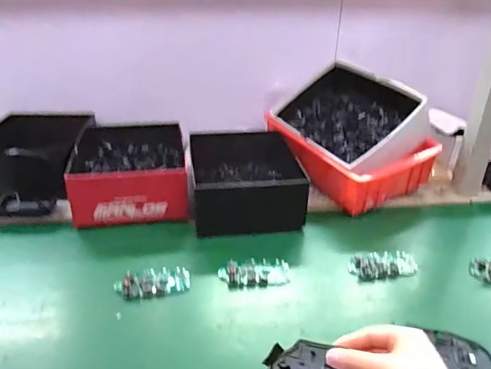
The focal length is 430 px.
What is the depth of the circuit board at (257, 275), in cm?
61.3
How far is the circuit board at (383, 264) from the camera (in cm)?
63.3
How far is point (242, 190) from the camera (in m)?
0.727
